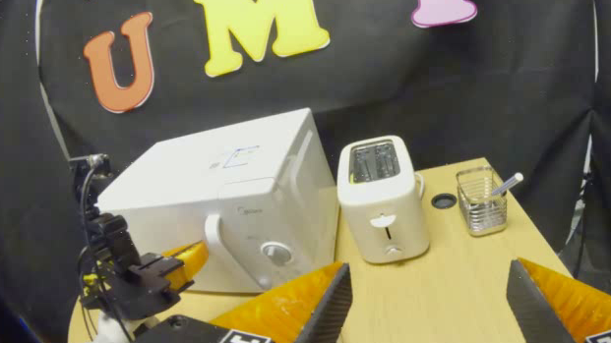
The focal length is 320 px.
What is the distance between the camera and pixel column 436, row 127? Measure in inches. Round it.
31 in
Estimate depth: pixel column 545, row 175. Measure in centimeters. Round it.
79 cm
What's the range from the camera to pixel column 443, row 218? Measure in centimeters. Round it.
57 cm
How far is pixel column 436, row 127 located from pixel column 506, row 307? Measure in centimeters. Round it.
58 cm
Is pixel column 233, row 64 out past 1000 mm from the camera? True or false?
false
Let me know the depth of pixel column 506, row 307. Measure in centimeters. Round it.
35 cm
